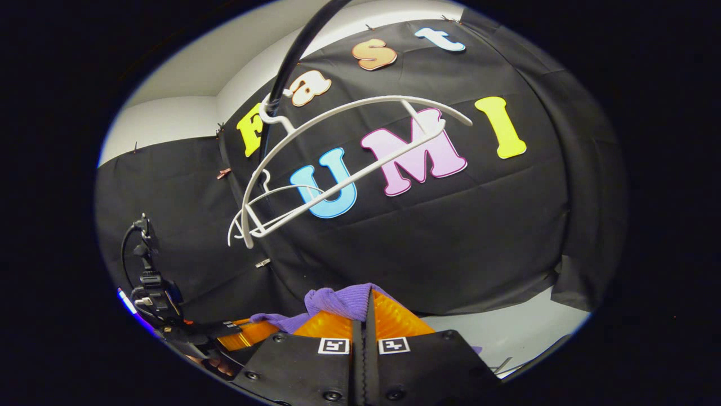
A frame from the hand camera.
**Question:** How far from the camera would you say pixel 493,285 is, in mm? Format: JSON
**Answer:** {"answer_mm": 704}

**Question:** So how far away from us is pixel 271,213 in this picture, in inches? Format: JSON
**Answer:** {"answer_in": 35.8}

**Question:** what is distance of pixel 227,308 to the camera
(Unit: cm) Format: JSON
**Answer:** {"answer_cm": 75.3}

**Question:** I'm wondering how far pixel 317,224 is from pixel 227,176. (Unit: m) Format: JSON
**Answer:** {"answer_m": 0.745}

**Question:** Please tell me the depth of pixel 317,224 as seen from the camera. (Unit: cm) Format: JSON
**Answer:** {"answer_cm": 85.9}

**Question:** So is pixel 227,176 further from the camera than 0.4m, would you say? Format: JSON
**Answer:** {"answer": true}

